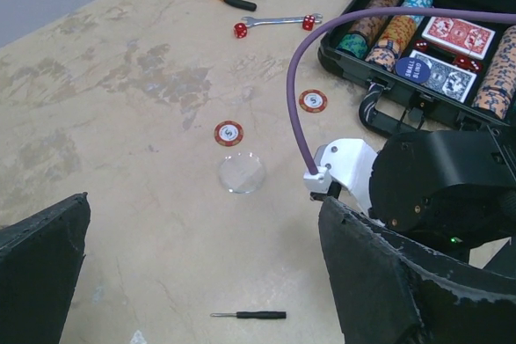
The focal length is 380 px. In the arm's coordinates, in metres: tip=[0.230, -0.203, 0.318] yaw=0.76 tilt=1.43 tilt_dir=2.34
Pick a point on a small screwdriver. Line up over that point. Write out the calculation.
Small screwdriver: pixel (266, 314)
Spot straight below the gripper: (238, 321)
Offset right in the picture ≈ 0.031 m
Offset up in the picture ≈ 0.006 m
Picture right, in the arm's axes = (cos(yaw), sin(yaw)) = (cos(0.76), sin(0.76)) = (0.725, 0.689)
Picture up, in the arm's axes = (-sin(yaw), cos(yaw)) = (-0.689, 0.725)
Move = offset right × picture right + offset up × picture up = 0.031 × (0.725, 0.689) + 0.006 × (-0.689, 0.725) = (0.018, 0.026) m
Target = tip + move = (0.230, -0.203) + (0.018, 0.026) = (0.248, -0.177) m
Length of the move = √(0.018² + 0.026²) = 0.032 m
Lined up already (within 0.02 m)? 0.032 ≥ 0.02, so no
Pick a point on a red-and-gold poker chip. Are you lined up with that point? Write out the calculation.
Red-and-gold poker chip: pixel (228, 132)
Spot straight below the gripper: (238, 321)
Offset right in the picture ≈ -0.007 m
Offset up in the picture ≈ 0.237 m
Picture right, in the arm's axes = (cos(yaw), sin(yaw)) = (cos(0.76), sin(0.76)) = (0.725, 0.689)
Picture up, in the arm's axes = (-sin(yaw), cos(yaw)) = (-0.689, 0.725)
Move = offset right × picture right + offset up × picture up = -0.007 × (0.725, 0.689) + 0.237 × (-0.689, 0.725) = (-0.168, 0.167) m
Target = tip + move = (0.230, -0.203) + (-0.168, 0.167) = (0.062, -0.036) m
Length of the move = √((-0.168)² + 0.167²) = 0.237 m
Lined up (within 0.02 m)? 0.237 ≥ 0.02, so no
